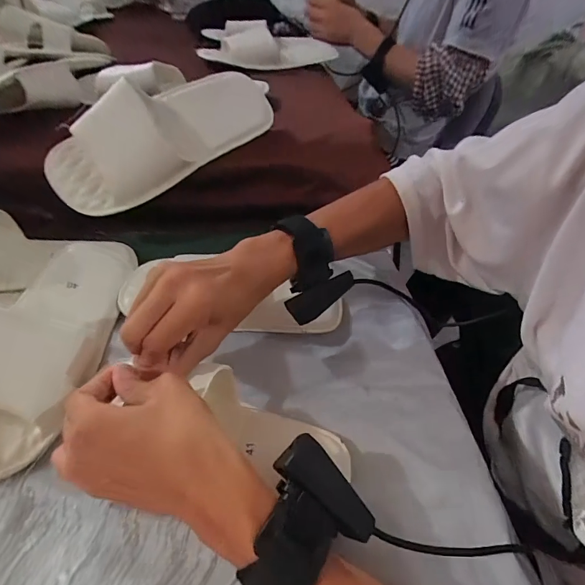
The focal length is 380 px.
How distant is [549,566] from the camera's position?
384 millimetres

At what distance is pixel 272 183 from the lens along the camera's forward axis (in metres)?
0.473

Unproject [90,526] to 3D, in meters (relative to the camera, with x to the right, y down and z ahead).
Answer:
(-0.141, 0.163, 0.263)

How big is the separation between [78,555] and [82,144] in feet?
1.306

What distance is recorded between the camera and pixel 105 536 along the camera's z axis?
10.19 inches

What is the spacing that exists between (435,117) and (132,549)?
0.888 meters

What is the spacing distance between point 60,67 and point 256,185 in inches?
11.86

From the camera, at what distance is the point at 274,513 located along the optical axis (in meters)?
0.205

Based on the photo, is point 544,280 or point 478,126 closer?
point 544,280

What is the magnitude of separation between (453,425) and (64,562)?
31.6 cm

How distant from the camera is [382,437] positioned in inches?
12.87

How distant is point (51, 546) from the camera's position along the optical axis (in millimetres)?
254

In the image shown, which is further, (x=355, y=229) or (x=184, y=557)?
(x=355, y=229)

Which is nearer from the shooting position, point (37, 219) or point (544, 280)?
point (544, 280)

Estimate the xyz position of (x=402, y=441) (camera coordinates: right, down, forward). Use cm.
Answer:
(9.6, 12.9, 32.6)

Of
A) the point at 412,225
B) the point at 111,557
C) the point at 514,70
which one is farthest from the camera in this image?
the point at 514,70

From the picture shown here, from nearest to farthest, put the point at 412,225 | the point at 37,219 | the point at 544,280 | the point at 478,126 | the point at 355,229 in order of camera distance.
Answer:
1. the point at 544,280
2. the point at 355,229
3. the point at 412,225
4. the point at 37,219
5. the point at 478,126

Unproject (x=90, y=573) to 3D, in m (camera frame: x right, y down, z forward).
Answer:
(-0.131, 0.182, 0.244)

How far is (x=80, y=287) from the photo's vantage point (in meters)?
0.382

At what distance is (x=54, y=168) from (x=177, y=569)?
1.397ft

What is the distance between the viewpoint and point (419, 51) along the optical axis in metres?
0.880

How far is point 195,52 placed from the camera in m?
0.720

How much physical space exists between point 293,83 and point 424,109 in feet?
0.905
